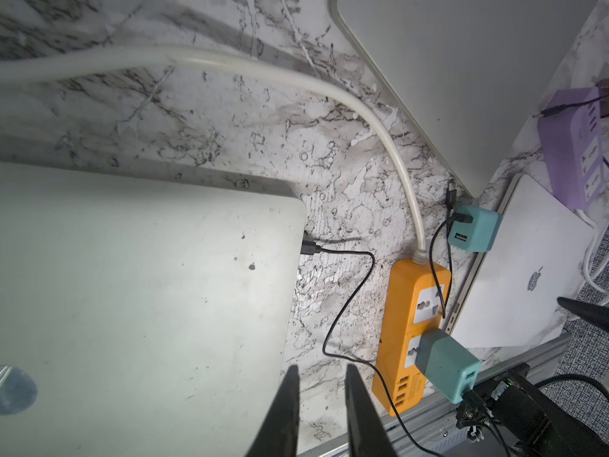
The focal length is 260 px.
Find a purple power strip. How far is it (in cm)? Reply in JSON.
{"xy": [573, 147], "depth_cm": 27.6}
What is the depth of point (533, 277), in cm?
36.4
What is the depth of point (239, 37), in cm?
13.5
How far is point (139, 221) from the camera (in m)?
0.13
